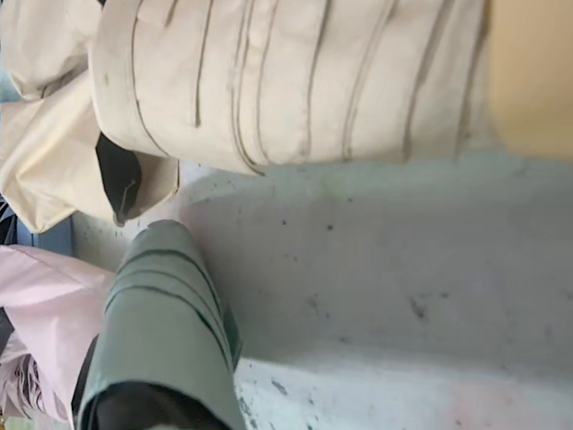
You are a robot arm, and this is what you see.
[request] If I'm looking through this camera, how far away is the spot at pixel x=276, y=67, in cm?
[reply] The spot at pixel x=276, y=67 sits about 11.7 centimetres away.
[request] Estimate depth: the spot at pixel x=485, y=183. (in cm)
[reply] Somewhere near 12.7 centimetres.
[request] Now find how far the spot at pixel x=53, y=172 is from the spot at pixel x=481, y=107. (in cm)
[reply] Around 23.2 centimetres, point to point.
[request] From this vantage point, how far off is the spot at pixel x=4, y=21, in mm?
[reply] Roughly 331 millimetres from the viewpoint.
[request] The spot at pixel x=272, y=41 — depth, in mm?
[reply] About 115 millimetres.
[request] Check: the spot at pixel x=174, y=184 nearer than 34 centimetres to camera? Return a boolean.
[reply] true
